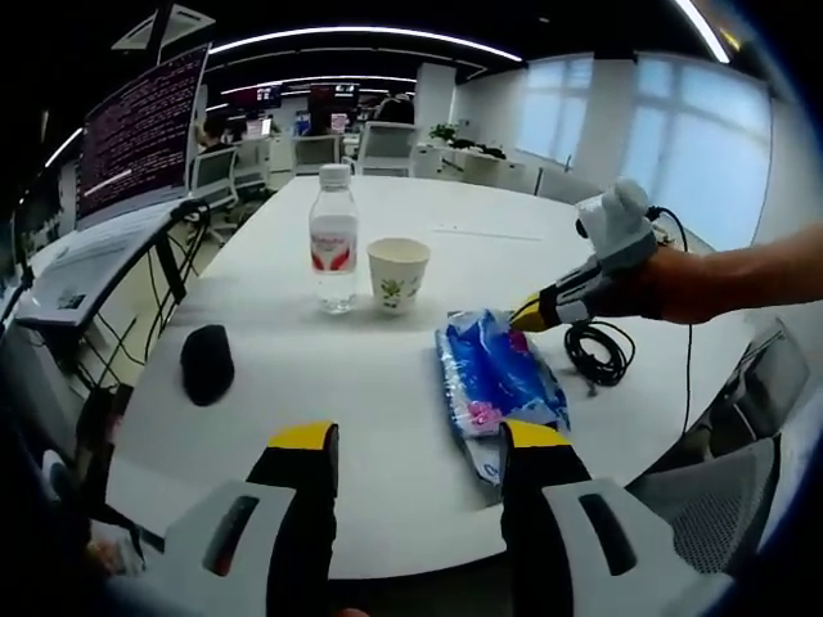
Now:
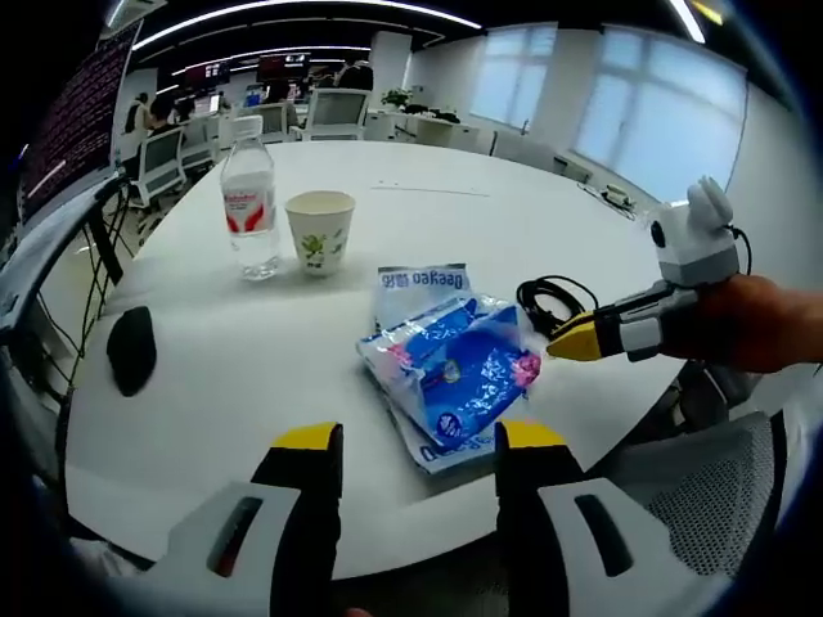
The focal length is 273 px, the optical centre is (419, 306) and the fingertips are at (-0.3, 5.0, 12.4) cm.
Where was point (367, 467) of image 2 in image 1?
[430, 485]
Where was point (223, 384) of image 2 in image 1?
[302, 406]
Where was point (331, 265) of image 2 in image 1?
[405, 306]
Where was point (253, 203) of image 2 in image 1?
[341, 246]
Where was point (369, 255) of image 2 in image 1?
[436, 297]
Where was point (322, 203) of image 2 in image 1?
[402, 252]
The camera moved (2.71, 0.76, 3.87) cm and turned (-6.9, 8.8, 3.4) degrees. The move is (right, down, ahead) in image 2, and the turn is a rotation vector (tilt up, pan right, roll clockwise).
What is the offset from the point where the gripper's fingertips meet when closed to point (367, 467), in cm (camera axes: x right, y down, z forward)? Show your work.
Same point in image 1: (430, 485)
Lens distortion: too large to triangulate
Depth by eye ≈ 15.8 cm
Right of the camera ≈ -3.5 cm
Down from the camera ≈ 10.8 cm
Offset = (right, down, depth) - fingertips = (-3.5, 10.8, 15.8) - (-0.3, 5.0, 12.4) = (-3.2, 5.8, 3.4) cm
Between the fingers? no
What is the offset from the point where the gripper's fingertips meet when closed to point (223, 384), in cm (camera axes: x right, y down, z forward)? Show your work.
Same point in image 1: (302, 406)
Lens distortion: too large to triangulate
Depth by eye ≈ 17.3 cm
Right of the camera ≈ -16.0 cm
Down from the camera ≈ 6.4 cm
Offset = (right, down, depth) - fingertips = (-16.0, 6.4, 17.3) - (-0.3, 5.0, 12.4) = (-15.7, 1.4, 4.9) cm
Between the fingers? no
